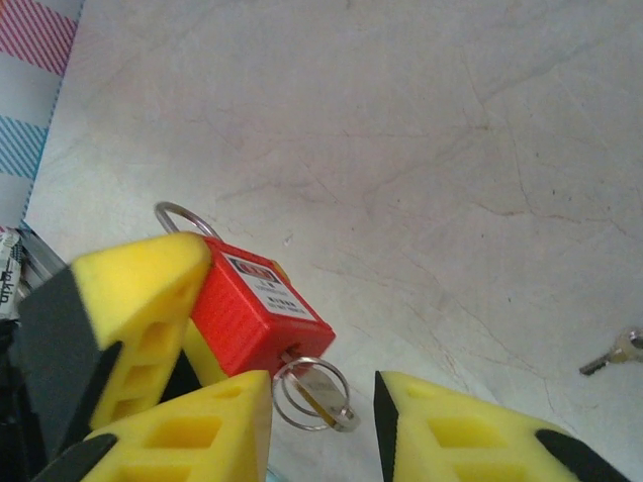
**Question:** What's the depth to the surface at (16, 210) in inches? Just the number.
**Answer:** 25.3

**Question:** What depth would a depth sensor at the camera report for the surface at (26, 175) in inches? Just the number.
**Answer:** 25.1

**Question:** Which of these two is further from the camera: the surface at (88, 291), the surface at (554, 418)?
**Answer:** surface at (554, 418)

**Question:** Quick one: depth of the surface at (576, 446) in inches? Just the number.
**Answer:** 2.4

